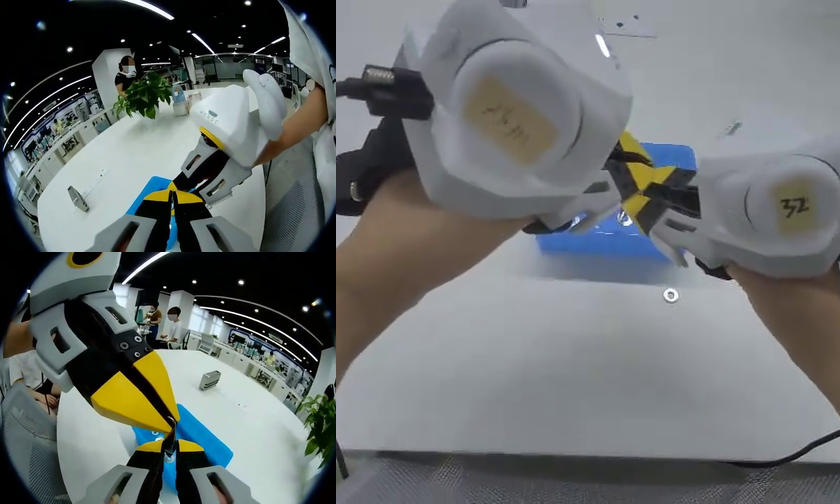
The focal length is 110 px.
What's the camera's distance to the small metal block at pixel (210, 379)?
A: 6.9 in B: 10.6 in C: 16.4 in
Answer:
C
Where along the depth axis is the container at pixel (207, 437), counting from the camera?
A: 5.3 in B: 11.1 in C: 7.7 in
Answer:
C
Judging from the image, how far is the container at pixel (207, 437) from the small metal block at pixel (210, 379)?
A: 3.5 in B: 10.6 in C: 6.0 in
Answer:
B
